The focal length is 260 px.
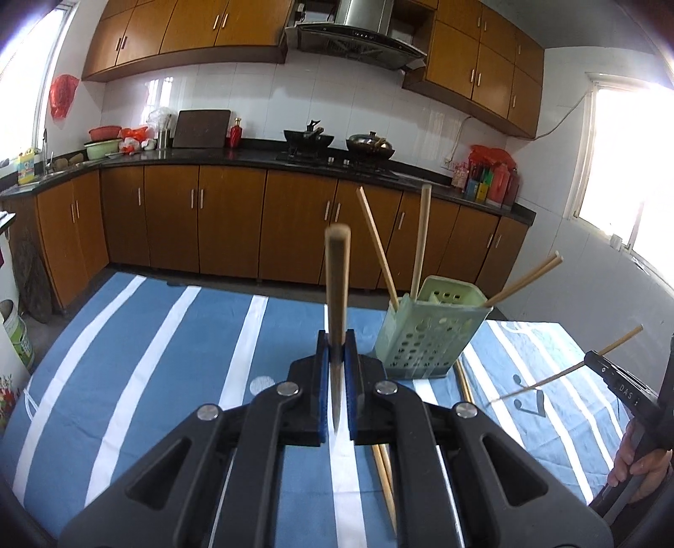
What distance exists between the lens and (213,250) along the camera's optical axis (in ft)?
4.460

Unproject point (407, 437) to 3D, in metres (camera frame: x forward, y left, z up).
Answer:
(0.055, -0.018, -0.042)

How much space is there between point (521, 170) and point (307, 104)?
5.754 feet

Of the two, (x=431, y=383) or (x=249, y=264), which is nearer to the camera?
(x=431, y=383)

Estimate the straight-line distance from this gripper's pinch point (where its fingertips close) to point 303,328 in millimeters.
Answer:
276

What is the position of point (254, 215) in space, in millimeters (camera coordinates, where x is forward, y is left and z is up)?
(1298, 431, 314)

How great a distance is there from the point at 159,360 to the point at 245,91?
1804mm

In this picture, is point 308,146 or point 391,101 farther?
point 391,101

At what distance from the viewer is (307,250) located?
144.3cm

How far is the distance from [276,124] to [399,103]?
898mm

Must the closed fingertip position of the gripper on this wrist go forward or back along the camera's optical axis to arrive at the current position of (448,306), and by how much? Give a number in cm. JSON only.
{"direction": "forward", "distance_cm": 14.3}

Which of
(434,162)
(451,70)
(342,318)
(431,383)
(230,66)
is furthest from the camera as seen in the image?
(434,162)

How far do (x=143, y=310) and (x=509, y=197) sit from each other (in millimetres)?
2230

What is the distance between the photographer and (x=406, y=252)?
153.4cm

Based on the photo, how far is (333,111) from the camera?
1.535 metres

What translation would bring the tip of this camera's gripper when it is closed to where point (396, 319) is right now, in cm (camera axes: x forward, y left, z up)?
(16.6, -7.1, -1.7)

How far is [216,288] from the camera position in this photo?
4.653 ft

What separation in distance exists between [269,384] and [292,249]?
1.179 m

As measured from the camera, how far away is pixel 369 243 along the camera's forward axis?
4.833 ft

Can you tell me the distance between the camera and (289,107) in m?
1.480

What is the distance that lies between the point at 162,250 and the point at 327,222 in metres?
1.014

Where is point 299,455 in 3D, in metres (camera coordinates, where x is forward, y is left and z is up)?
(0.220, 0.038, -0.187)

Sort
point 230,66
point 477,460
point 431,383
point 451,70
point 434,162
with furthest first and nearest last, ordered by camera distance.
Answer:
1. point 434,162
2. point 230,66
3. point 451,70
4. point 431,383
5. point 477,460

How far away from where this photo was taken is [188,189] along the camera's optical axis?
3.797 ft

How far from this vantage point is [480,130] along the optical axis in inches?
66.09

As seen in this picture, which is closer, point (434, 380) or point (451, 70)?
point (434, 380)

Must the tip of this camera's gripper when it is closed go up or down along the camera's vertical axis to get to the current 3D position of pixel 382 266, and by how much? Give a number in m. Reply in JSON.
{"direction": "up", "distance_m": 0.045}
